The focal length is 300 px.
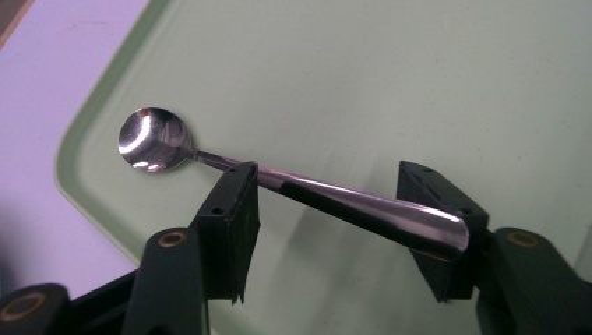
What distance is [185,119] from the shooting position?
0.566 feet

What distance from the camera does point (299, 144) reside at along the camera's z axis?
0.14m

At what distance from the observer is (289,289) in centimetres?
12.3

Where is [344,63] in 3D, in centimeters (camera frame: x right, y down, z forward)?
(2.3, -5.0, 14.5)

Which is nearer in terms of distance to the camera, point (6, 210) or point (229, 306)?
point (229, 306)

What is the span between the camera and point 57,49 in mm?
256

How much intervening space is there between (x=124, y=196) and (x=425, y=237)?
16.3 cm

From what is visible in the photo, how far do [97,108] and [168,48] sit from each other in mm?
61

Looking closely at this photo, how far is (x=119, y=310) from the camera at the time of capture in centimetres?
6.2

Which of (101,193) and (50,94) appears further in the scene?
(50,94)

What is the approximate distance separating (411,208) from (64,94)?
267 millimetres

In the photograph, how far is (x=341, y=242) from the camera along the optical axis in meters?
0.12

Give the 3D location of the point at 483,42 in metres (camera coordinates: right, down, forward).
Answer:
(0.077, -0.052, 0.124)

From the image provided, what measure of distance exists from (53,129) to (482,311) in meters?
0.28

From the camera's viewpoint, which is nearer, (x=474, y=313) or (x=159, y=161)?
(x=474, y=313)

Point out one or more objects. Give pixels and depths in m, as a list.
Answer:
- tray (384, 84): 0.134 m
- spoon (152, 140): 0.164 m

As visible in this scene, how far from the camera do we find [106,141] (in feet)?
0.63

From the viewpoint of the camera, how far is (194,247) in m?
0.06
